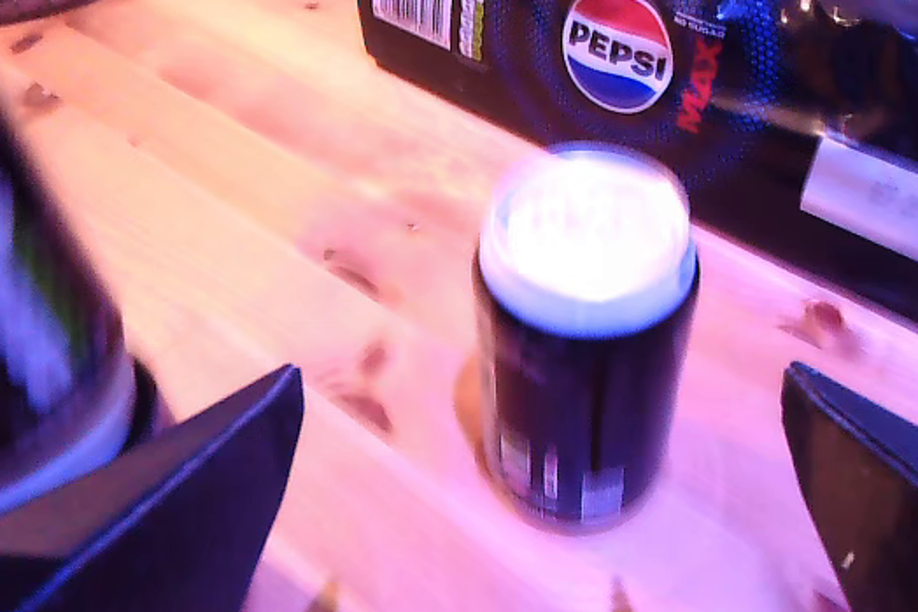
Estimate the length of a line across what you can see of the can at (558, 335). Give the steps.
Actual size ≈ 5.7 cm
Edge pixels: (480, 335), (687, 335)
Size in the image = 687 - 480 = 207 px
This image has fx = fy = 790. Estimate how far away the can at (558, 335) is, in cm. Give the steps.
Depth = focal length × actual size / size in the image = 790 × 5.7 / 207 = 21.8 cm
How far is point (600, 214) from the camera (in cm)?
21.5
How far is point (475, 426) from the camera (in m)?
0.298
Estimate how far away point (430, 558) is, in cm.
26.0
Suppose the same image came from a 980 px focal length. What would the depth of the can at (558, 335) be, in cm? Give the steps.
Depth = focal length × actual size / size in the image = 980 × 5.7 / 207 = 27.0 cm
